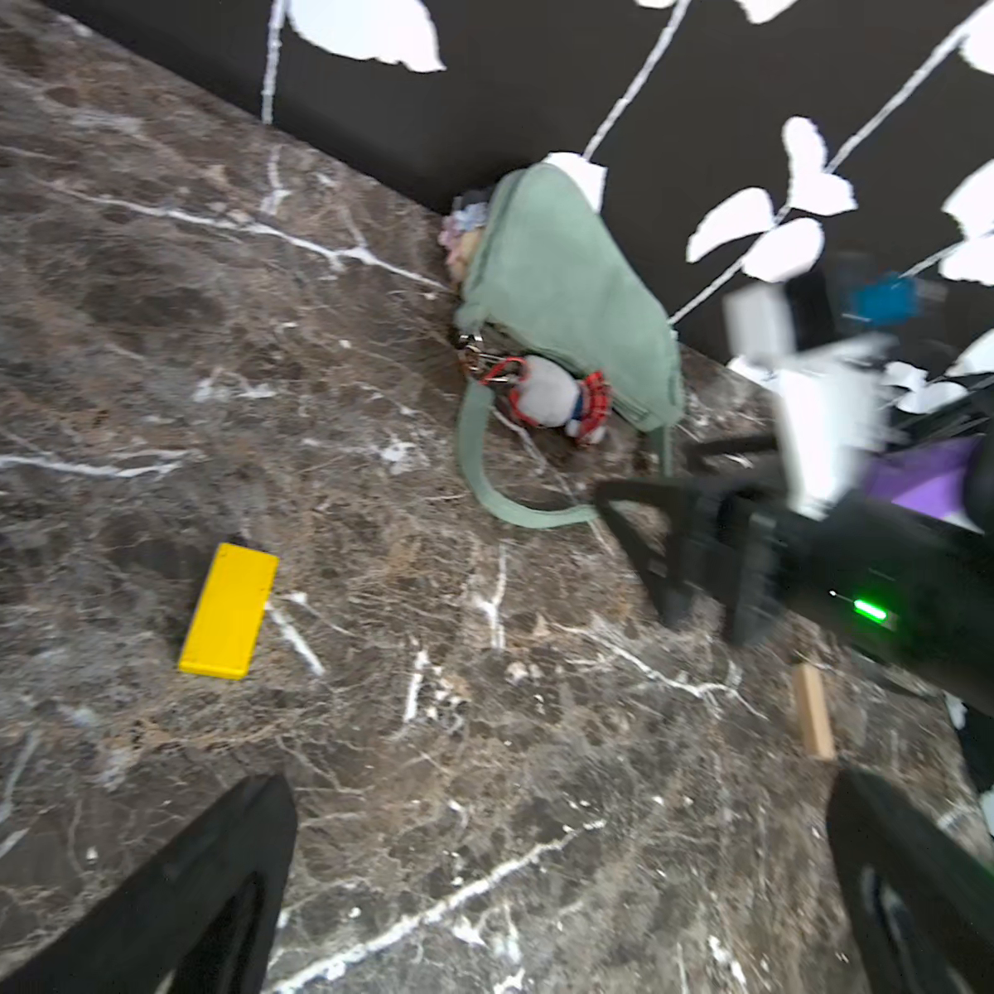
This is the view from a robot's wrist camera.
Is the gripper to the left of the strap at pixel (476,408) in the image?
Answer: No
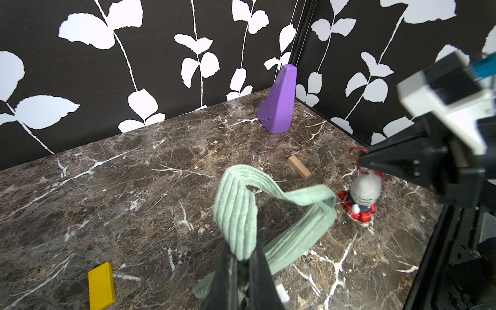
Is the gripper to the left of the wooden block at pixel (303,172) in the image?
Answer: Yes
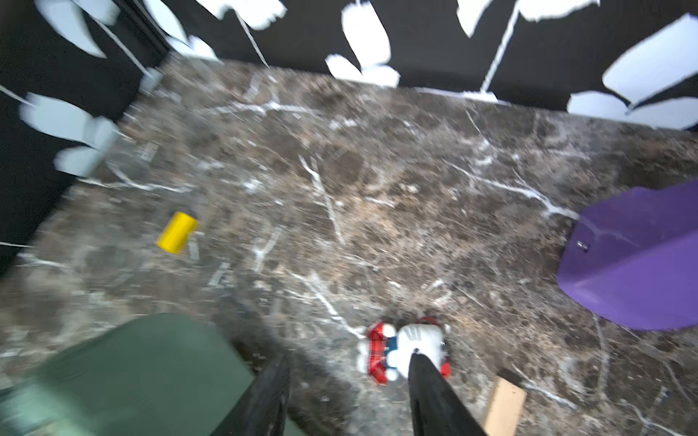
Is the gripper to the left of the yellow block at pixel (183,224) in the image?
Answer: No
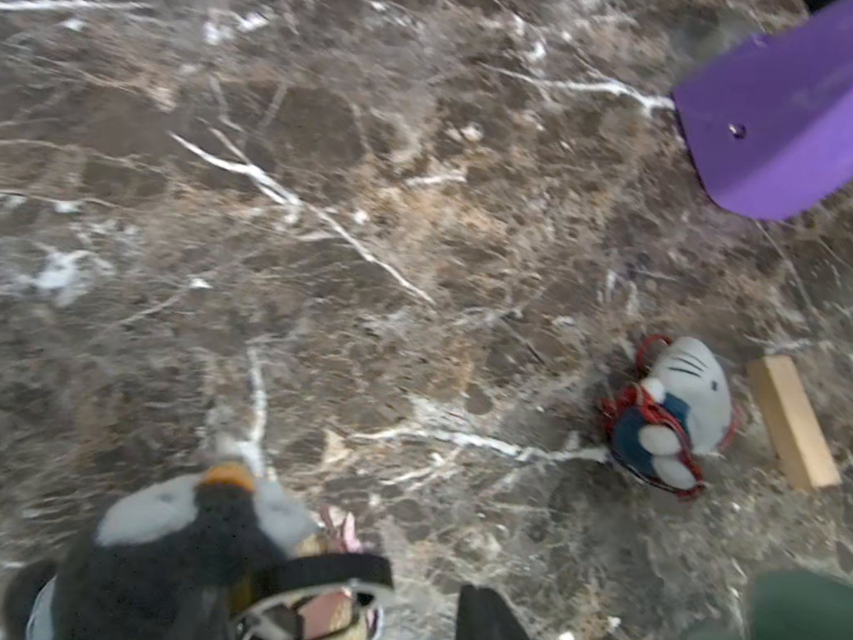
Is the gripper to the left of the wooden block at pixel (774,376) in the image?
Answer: Yes
